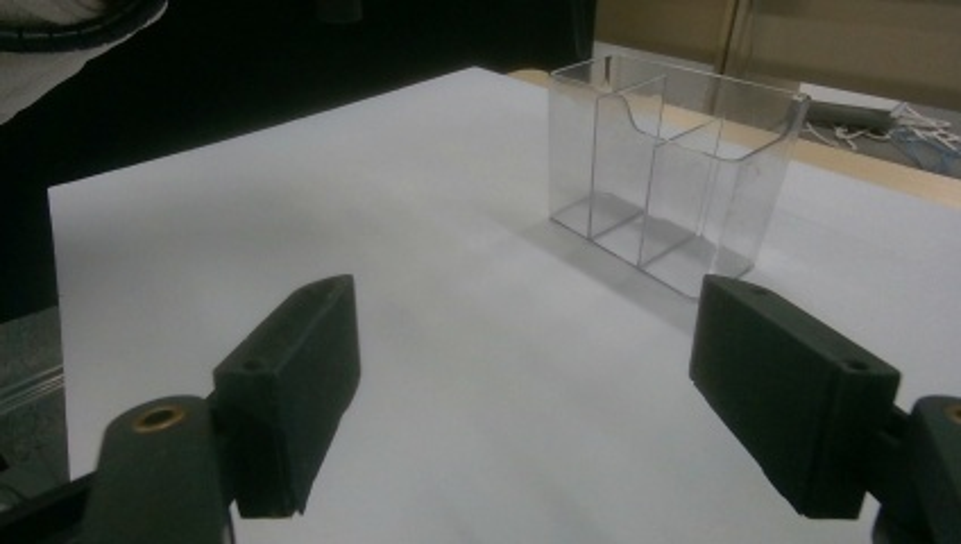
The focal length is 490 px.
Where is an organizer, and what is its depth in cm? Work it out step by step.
Location: (699, 116)
Edges: (548, 151), (774, 202)
Span in pixels = √((774 − 548)² + (202 − 151)²) = 232 px
True span ≈ 13.3 cm
Depth = focal length × true span ÷ span in pixels = 490 × 13.3 ÷ 232 = 28.1 cm
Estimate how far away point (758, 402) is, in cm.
8.2
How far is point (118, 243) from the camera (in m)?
0.37
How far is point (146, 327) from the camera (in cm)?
29.4
